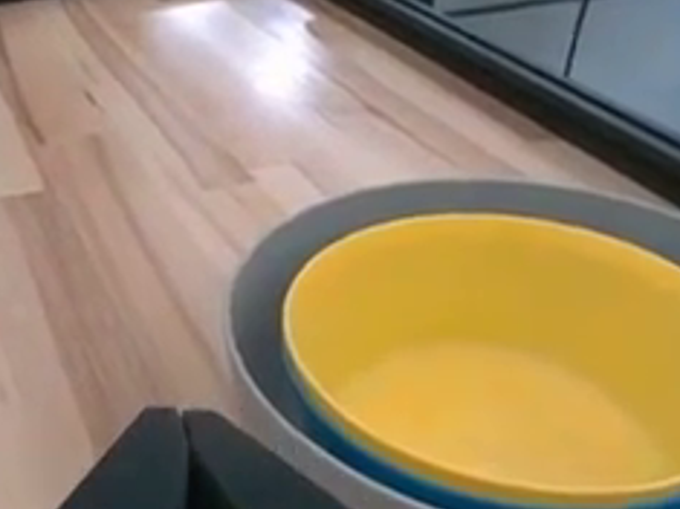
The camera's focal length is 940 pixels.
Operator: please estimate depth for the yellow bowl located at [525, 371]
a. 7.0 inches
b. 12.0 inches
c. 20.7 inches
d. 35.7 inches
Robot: b. 12.0 inches
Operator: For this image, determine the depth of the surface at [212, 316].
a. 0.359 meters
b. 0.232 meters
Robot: a. 0.359 meters
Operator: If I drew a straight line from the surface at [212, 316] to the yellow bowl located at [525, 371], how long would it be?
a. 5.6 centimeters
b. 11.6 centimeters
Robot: b. 11.6 centimeters
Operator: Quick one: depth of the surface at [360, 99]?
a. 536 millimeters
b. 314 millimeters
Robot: a. 536 millimeters
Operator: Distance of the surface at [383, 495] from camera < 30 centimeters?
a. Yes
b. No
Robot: a. Yes
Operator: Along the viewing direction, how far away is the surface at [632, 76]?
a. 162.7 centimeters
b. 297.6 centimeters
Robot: b. 297.6 centimeters
